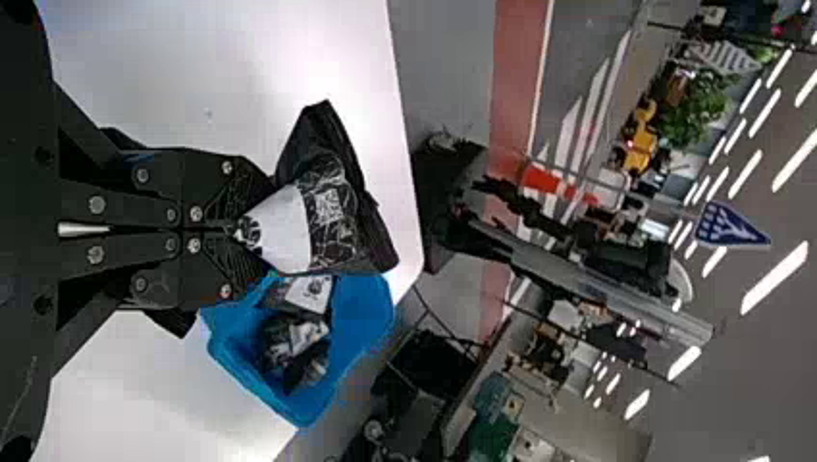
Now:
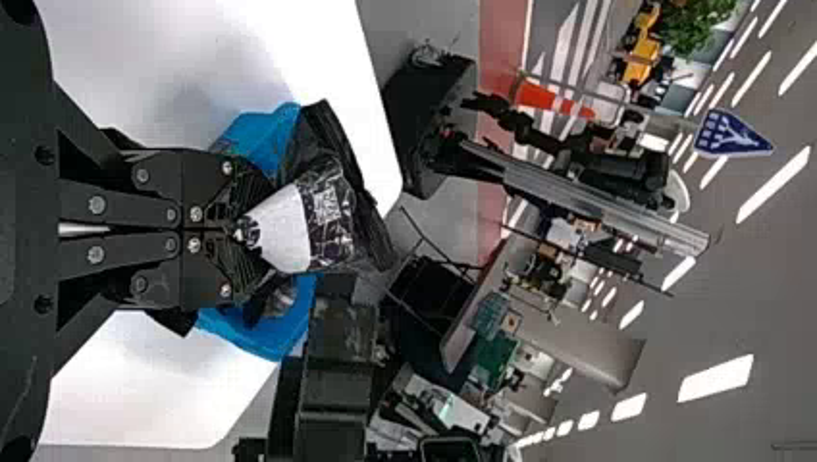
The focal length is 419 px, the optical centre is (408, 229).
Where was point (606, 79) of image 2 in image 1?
[607, 166]
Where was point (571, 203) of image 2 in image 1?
[576, 286]
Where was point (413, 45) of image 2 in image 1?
[431, 130]
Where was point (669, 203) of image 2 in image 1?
[672, 291]
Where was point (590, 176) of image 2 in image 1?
[595, 261]
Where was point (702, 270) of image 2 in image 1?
[708, 362]
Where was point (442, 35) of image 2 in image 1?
[457, 124]
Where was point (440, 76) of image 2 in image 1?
[454, 160]
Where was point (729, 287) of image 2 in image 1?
[738, 381]
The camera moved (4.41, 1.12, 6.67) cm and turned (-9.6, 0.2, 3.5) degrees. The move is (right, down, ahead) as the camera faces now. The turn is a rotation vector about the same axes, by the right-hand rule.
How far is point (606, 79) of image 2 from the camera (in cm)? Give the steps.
In image 1: (607, 166)
Lens distortion: small
With the camera's turn undone = (607, 166) rotated by (9.6, -0.2, -3.5) degrees = (607, 79)
Parallax in x = 607 - 606 = 1 px, too small to triangulate
Depth by eye ≈ 810.5 cm
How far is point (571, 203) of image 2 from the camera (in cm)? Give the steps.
In image 1: (576, 286)
Lens distortion: small
With the camera's turn undone = (576, 286) rotated by (9.6, -0.2, -3.5) degrees = (574, 205)
Parallax in x = 574 - 571 = 3 px, too small to triangulate
Depth by eye ≈ 186.4 cm
